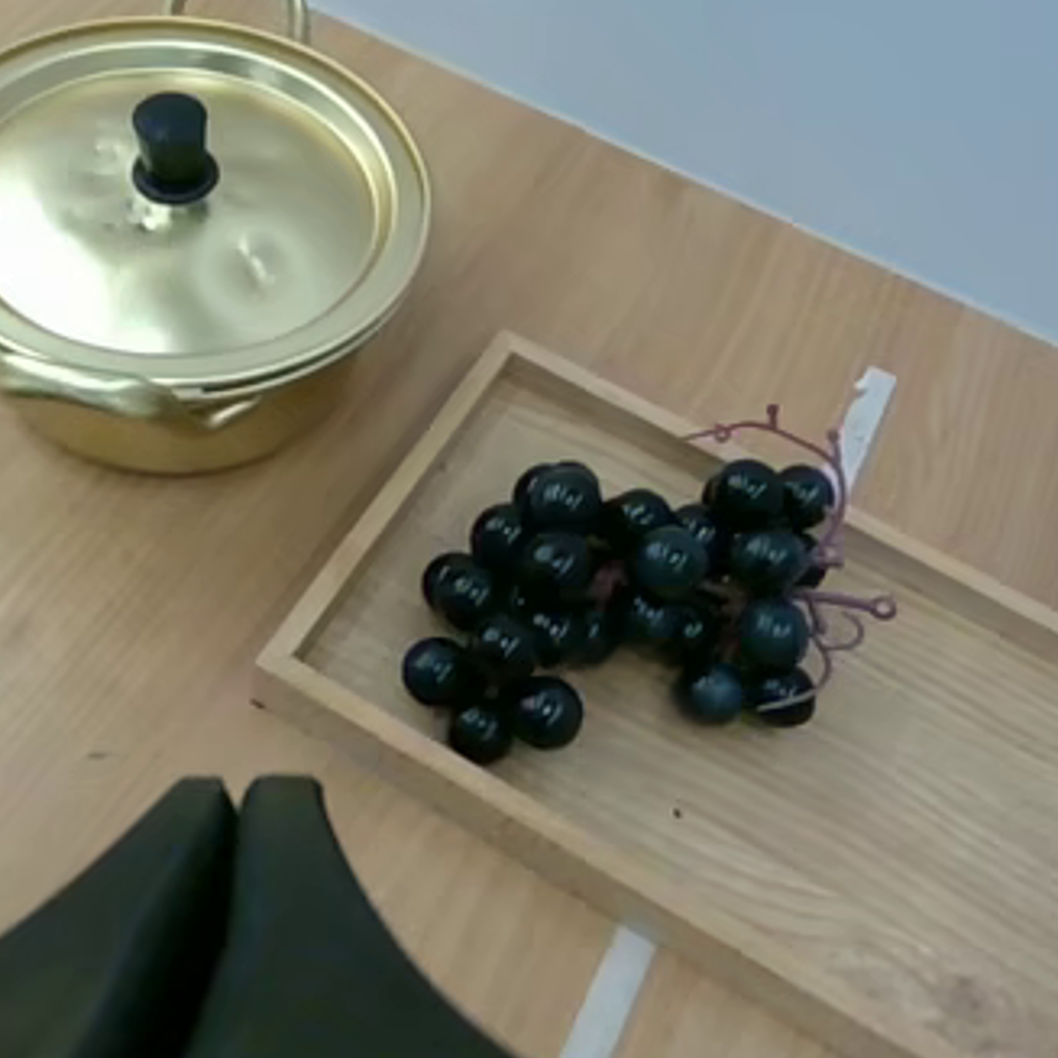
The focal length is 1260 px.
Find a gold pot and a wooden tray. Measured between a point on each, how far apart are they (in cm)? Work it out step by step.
Gold pot: at (166, 247), depth ≈ 38.3 cm
Wooden tray: at (965, 807), depth ≈ 38.0 cm
Difference in the image plane ≈ 29.6 cm
Depth difference = 38.3 - 38.0 = 0.3 cm
Total distance = sqrt(difference in the image plane^2 + depth difference^2) = sqrt(29.6^2 + 0.3^2) = 29.6 cm
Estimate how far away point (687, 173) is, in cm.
54.3
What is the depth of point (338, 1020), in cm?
7.0
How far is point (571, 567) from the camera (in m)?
0.355
